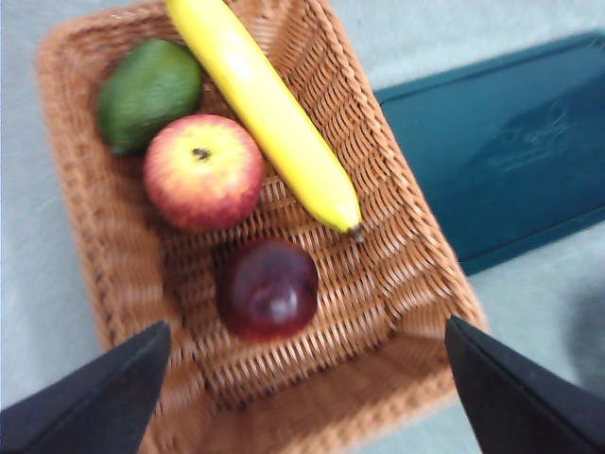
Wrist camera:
Along the gripper's pointing direction, the brown wicker basket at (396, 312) lies ahead of the fingertips by 0.147 meters.
Relative to the gripper, the yellow banana is on the left.
Of the red-yellow apple and the dark maroon plum, the one the claw is nearest to is the dark maroon plum.
Relative to the jaws, the side-to-side position of the brown wicker basket is 0.058 meters right.
The lateral and vertical move bringing the gripper in line with the green avocado is 0.101 meters left and 0.057 meters up.
